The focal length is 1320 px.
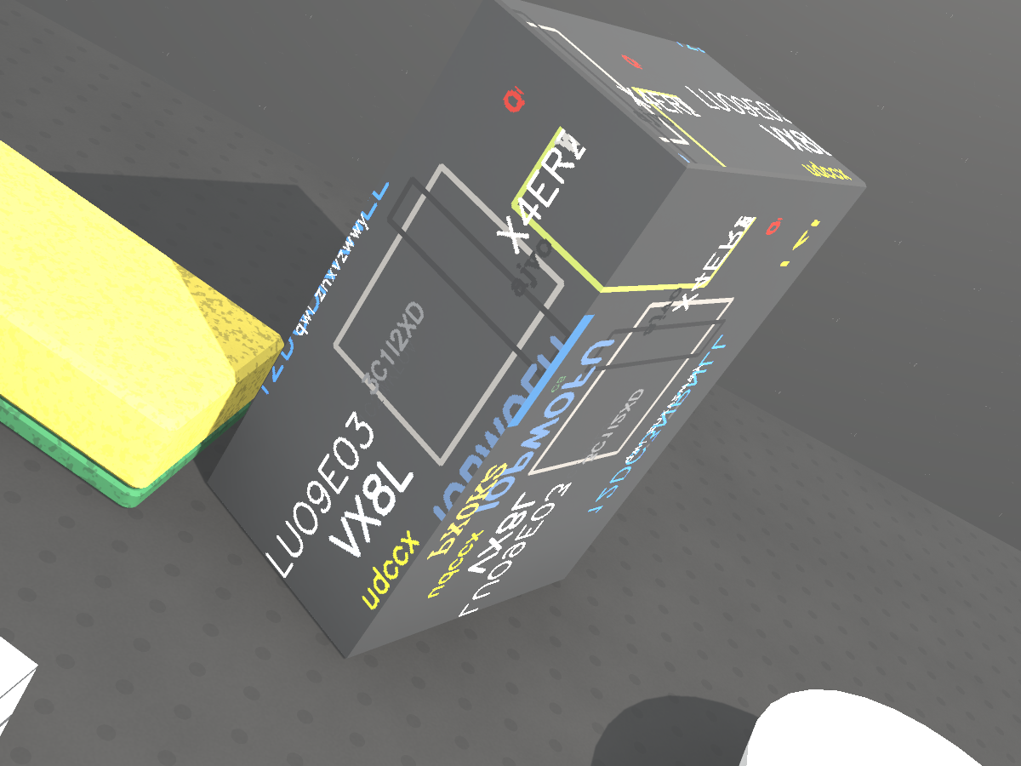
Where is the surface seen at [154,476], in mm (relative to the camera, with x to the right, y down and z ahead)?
(-89, 23, 329)

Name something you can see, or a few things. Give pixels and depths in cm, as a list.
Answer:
- box (521, 319): 29.0 cm

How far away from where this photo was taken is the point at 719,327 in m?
0.344

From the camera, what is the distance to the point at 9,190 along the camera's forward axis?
1.180 ft

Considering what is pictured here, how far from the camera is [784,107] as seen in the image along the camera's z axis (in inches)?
28.61

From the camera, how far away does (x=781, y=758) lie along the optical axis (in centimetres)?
34.9

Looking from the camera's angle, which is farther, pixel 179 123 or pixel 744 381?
pixel 744 381

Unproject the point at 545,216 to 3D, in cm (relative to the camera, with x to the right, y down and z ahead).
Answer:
(0.8, -3.6, 28.4)

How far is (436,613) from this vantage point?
1.154ft

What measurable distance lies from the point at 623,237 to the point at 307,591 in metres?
0.128

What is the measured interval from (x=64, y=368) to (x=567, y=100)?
13.8cm

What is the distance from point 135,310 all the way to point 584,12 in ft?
1.386

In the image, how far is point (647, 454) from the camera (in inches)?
14.88

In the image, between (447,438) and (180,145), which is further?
(180,145)

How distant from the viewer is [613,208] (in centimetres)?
27.5

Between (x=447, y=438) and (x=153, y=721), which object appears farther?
(x=447, y=438)

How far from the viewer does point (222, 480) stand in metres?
0.351

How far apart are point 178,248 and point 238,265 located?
0.073 ft
